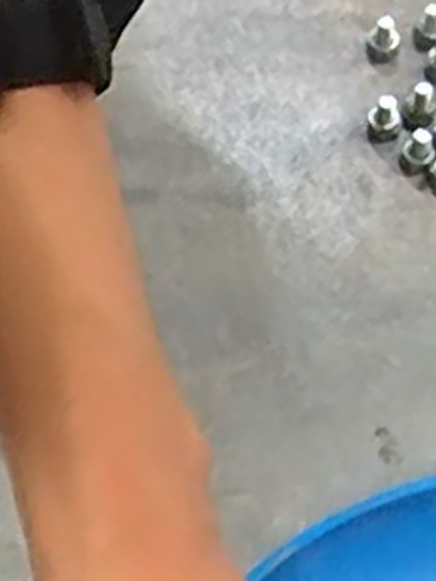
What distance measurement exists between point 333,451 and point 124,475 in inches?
6.27

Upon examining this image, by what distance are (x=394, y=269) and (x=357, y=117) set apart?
0.08m

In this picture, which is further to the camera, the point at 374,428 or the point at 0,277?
the point at 374,428

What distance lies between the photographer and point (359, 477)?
1.174 feet

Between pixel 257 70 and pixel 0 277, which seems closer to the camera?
pixel 0 277

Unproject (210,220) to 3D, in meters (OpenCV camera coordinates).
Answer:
(-0.003, -0.028, 0.416)

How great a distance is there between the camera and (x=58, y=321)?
219mm

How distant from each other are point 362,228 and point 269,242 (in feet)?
0.12

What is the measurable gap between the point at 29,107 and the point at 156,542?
0.326 ft

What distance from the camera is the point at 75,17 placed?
23.6 centimetres

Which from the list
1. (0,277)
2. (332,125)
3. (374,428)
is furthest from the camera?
(332,125)

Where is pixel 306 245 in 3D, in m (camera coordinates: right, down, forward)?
(0.036, -0.018, 0.409)

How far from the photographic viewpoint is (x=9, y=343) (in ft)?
0.73

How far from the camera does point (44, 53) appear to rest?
0.23 metres

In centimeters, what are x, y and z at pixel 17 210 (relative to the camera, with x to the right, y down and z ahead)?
(-4.2, -1.7, 22.1)

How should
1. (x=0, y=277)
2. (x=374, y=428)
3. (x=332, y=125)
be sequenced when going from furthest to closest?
(x=332, y=125), (x=374, y=428), (x=0, y=277)

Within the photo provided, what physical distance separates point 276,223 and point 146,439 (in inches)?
8.04

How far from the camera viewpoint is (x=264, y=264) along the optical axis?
40.5 cm

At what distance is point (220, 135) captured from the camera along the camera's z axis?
0.44m

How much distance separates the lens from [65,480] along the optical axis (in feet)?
0.71

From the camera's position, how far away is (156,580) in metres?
0.22

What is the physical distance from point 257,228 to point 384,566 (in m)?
0.15
